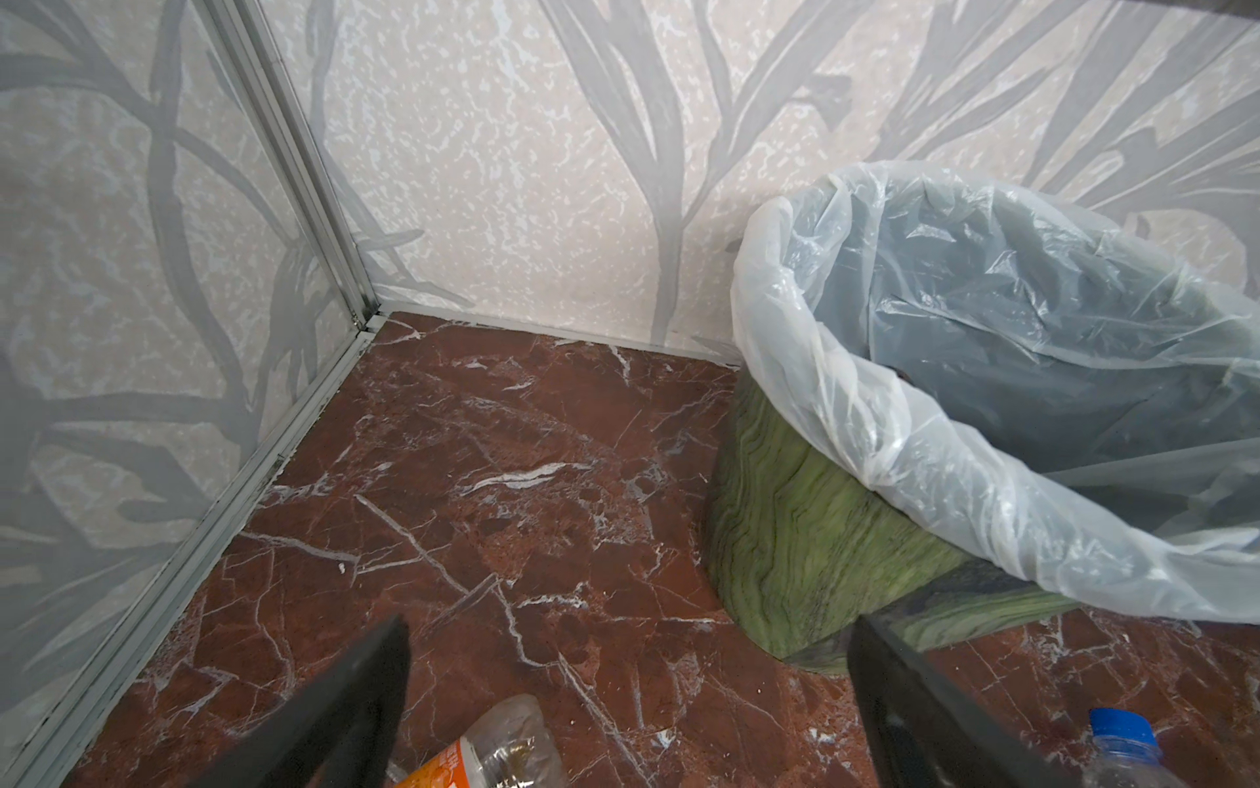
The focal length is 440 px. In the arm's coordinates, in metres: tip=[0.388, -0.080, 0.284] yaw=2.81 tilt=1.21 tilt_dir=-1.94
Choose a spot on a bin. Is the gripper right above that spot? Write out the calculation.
Bin: at (804, 546)
Where the gripper would land: (583, 772)
Gap right in the image: about 0.107 m
Gap up in the image: about 0.074 m
Image right, in the arm's axes = (cos(yaw), sin(yaw)) = (cos(2.81), sin(2.81)) = (-0.946, 0.326)
Image up, in the arm's axes = (-sin(yaw), cos(yaw)) = (-0.326, -0.946)
Move = gap right * image right + gap up * image up = 0.107 * (-0.946, 0.326) + 0.074 * (-0.326, -0.946) = (-0.125, -0.035) m
Goal = tip + move = (0.388, -0.080) + (-0.125, -0.035) = (0.263, -0.115) m
Length of the move = sqrt((-0.125)^2 + (-0.035)^2) = 0.130 m
Lined up (within 0.02 m)? 0.130 >= 0.02, so no
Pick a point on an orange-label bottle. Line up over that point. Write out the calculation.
Orange-label bottle: at (477, 750)
Where the gripper would land: (583, 772)
Gap right in the image: about -0.063 m
Gap up in the image: about 0.006 m
Image right, in the arm's axes = (cos(yaw), sin(yaw)) = (cos(2.81), sin(2.81)) = (-0.946, 0.326)
Image up, in the arm's axes = (-sin(yaw), cos(yaw)) = (-0.326, -0.946)
Move = gap right * image right + gap up * image up = -0.063 * (-0.946, 0.326) + 0.006 * (-0.326, -0.946) = (0.058, -0.026) m
Goal = tip + move = (0.388, -0.080) + (0.058, -0.026) = (0.446, -0.106) m
Length of the move = sqrt(0.058^2 + (-0.026)^2) = 0.064 m
Lined up before moving (within 0.02 m)? 0.064 >= 0.02, so no
